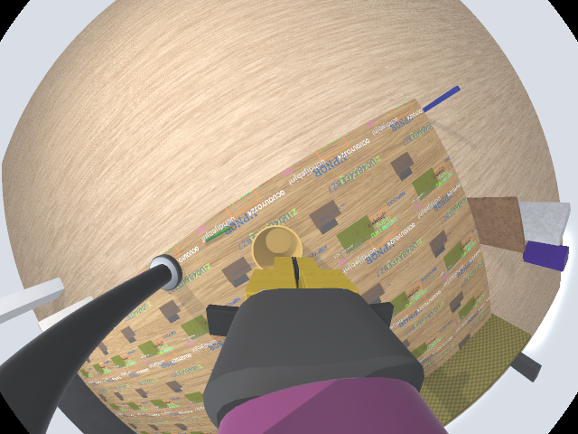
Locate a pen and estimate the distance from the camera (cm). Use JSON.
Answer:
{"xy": [217, 234], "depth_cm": 44.2}

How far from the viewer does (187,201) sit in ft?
4.359

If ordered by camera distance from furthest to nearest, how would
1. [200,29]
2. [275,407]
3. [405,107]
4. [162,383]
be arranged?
[200,29] > [162,383] > [405,107] > [275,407]

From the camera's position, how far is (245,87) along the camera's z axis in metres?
1.294

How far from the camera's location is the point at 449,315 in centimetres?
47.8

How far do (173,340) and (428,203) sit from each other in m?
0.784

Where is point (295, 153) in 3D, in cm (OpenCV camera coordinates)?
(4.4, -41.5, 132.8)

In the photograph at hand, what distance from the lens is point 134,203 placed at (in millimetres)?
1318

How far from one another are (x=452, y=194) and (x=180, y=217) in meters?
1.495

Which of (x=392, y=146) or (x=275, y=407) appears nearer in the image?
(x=275, y=407)

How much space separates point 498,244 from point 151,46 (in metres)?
3.597

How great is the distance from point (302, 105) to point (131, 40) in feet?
6.938

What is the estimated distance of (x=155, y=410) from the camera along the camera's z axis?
0.481 m

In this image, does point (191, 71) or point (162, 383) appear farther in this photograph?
point (191, 71)

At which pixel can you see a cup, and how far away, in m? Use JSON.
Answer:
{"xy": [275, 245], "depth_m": 0.449}

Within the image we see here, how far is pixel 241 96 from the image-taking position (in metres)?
1.298

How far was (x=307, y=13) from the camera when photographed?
4.125 feet

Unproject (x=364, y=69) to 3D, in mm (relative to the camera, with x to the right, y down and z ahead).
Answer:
(596, -1166, 1301)

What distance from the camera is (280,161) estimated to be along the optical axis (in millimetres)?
1329
